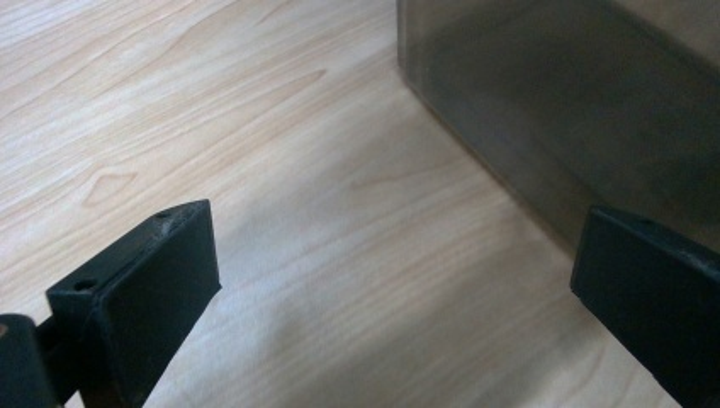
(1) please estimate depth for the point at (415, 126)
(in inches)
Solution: 6.2in
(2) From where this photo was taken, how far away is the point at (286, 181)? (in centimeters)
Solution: 14.6cm
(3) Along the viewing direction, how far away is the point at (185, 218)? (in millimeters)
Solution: 77mm
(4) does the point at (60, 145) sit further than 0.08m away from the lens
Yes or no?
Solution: Yes
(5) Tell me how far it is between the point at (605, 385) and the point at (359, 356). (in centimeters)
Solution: 7.7cm
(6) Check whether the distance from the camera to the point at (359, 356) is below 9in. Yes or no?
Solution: Yes
